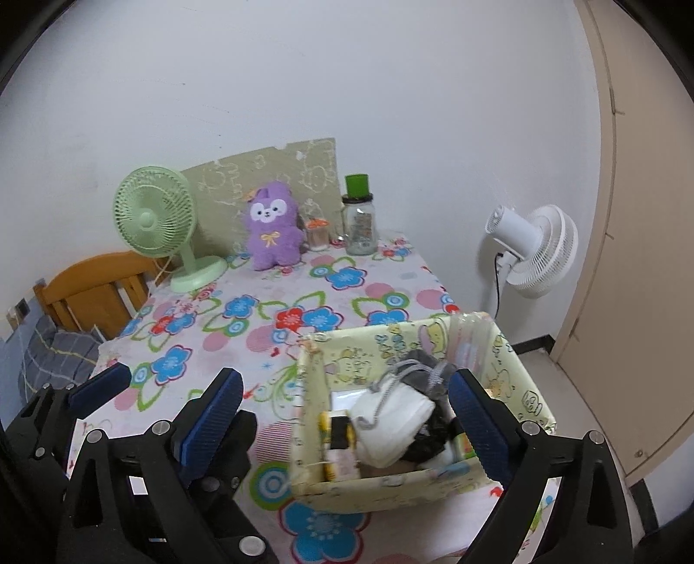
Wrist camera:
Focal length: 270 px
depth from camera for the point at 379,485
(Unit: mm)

About 130 millimetres.

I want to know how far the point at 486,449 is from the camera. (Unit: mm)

It's about 69 millimetres away.

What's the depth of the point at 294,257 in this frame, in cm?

About 61.5 centimetres from the camera.

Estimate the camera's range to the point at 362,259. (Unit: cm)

The depth is 60.4 centimetres.

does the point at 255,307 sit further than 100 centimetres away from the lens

nope

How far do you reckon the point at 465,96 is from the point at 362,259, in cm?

~57.1 centimetres

